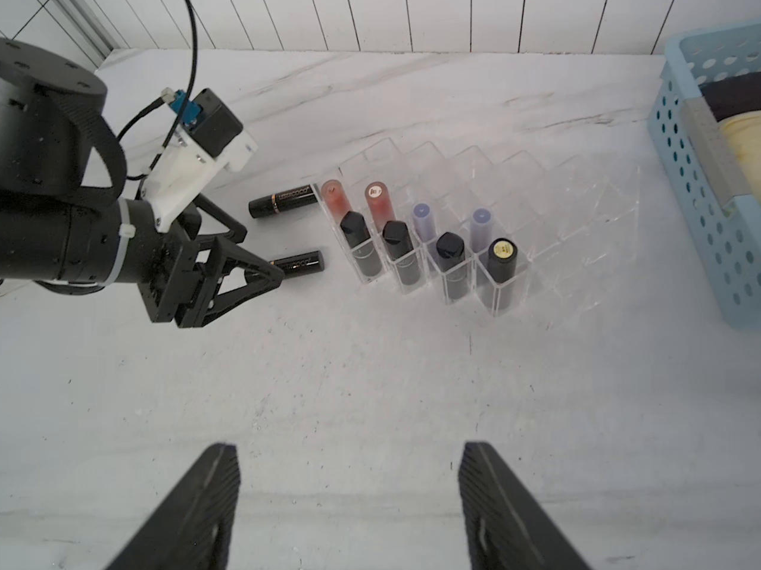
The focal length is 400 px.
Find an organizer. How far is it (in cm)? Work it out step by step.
Pixel: (564, 212)
Edges: (327, 216), (634, 245)
Apparent size = sqrt((634 - 327)^2 + (245 - 216)^2) = 308 px
Actual size: about 26.0 cm
Depth = focal length * actual size / apparent size = 400 * 26.0 / 308 = 33.8 cm
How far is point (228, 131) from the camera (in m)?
0.271
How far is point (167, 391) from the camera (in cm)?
38.6
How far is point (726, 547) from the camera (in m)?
0.238
